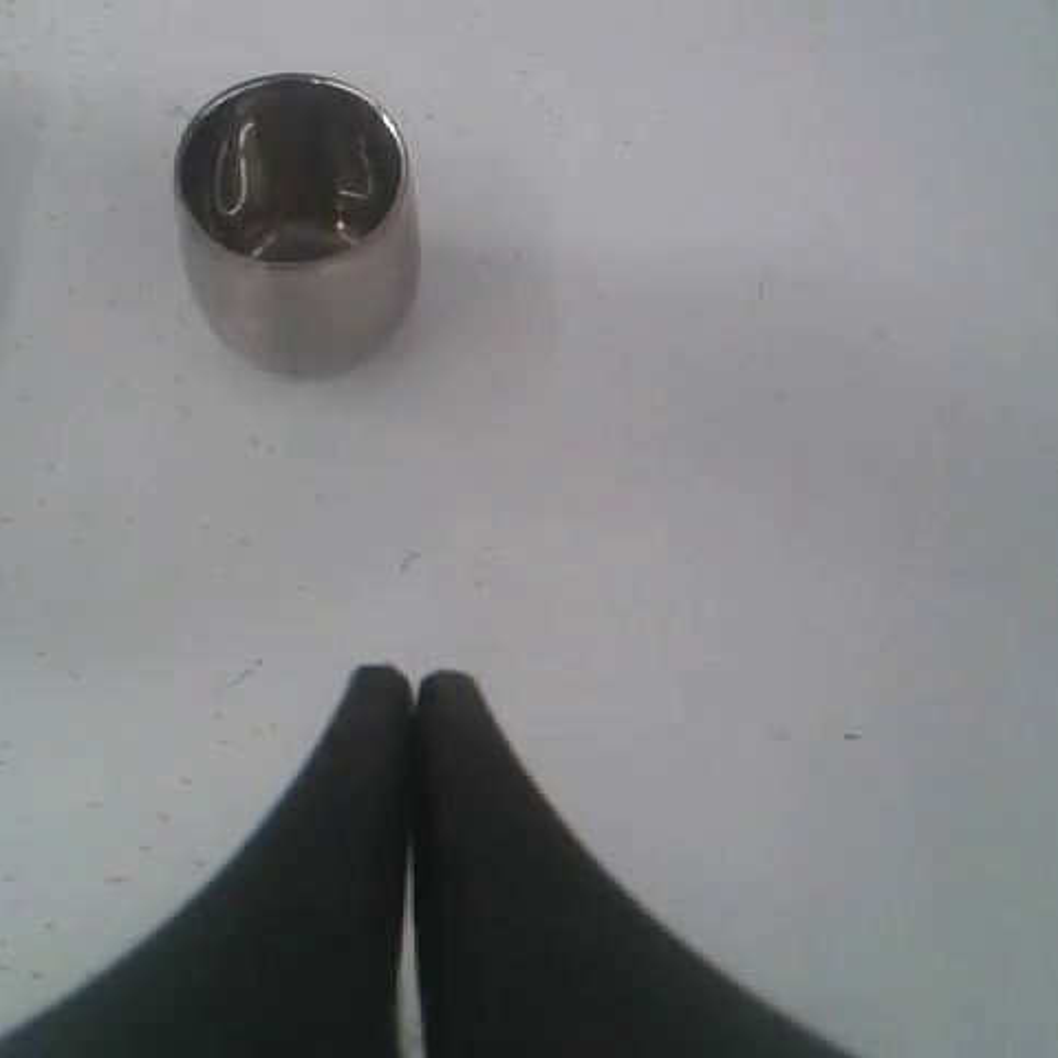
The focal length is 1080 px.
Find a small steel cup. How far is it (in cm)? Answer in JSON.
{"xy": [296, 203], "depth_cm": 36.1}
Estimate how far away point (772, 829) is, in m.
0.31
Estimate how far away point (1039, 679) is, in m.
0.33
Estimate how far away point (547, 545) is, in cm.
34.6
